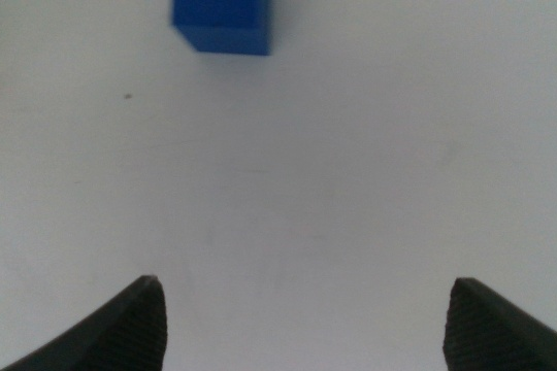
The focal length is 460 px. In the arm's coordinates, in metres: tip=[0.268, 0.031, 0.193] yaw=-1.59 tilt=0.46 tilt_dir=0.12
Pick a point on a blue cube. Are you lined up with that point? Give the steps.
Blue cube: at (222, 26)
Going straight down, the gripper lands at: (309, 267)
Gap right in the picture ≈ -0.047 m
Gap up in the picture ≈ 0.136 m
Picture right, in the arm's axes = (cos(yaw), sin(yaw)) = (cos(-1.59), sin(-1.59)) = (-0.019, -1.000)
Picture up, in the arm's axes = (-sin(yaw), cos(yaw)) = (1.000, -0.019)
Move = gap right × picture right + gap up × picture up = -0.047 × (-0.019, -1.000) + 0.136 × (1.000, -0.019) = (0.137, 0.044) m
Goal = tip + move = (0.268, 0.031) + (0.137, 0.044) = (0.405, 0.075) m
Distance to move = √(0.137² + 0.044²) = 0.144 m
Lined up (within 0.02 m)? 0.144 ≥ 0.02, so no
